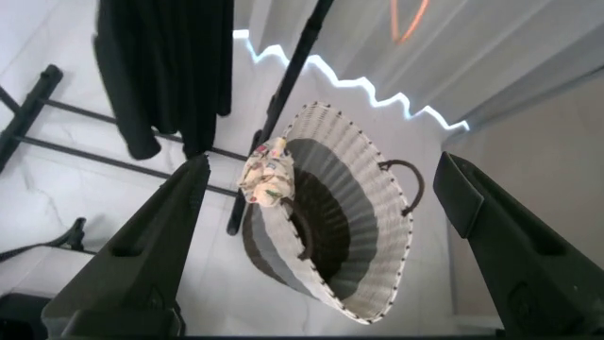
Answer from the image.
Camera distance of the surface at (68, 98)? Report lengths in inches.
38.8 inches.
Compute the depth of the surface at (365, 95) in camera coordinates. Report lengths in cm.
140.9 centimetres.
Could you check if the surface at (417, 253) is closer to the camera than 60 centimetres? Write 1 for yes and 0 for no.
0
